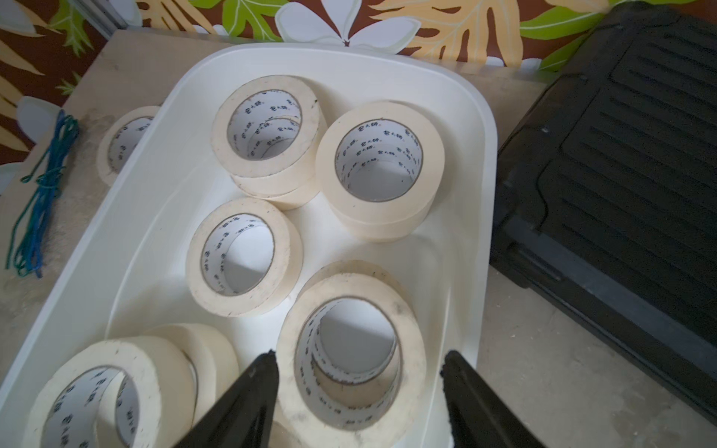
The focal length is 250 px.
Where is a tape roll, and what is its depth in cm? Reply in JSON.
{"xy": [235, 220], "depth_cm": 27.8}
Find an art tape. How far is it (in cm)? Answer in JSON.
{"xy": [270, 123], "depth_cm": 30.7}
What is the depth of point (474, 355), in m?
0.159
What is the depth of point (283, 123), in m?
0.306
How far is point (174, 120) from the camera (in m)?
0.265
